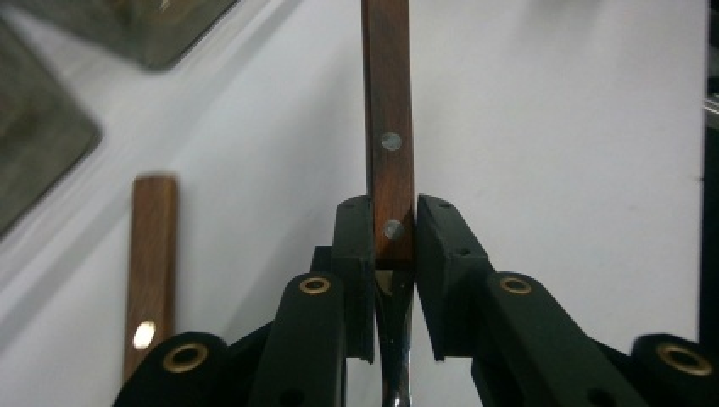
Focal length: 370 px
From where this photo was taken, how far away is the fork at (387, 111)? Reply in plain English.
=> The distance from the camera to the fork at (387, 111) is 4 in.
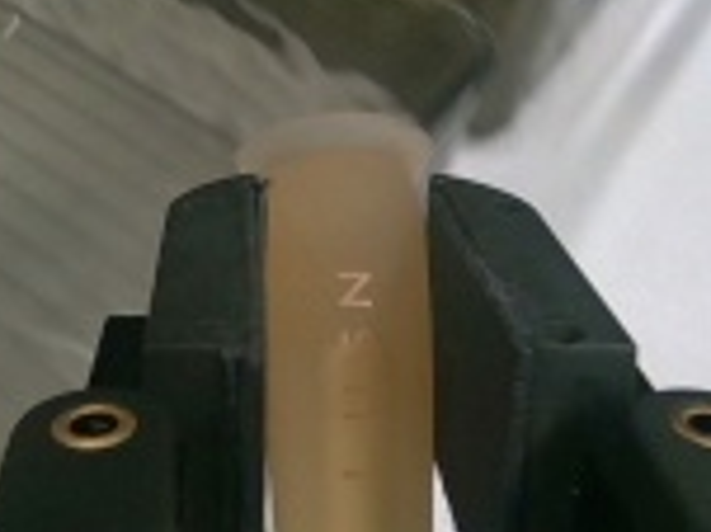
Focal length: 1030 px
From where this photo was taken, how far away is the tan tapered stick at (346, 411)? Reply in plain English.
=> The distance from the camera to the tan tapered stick at (346, 411) is 3 in.
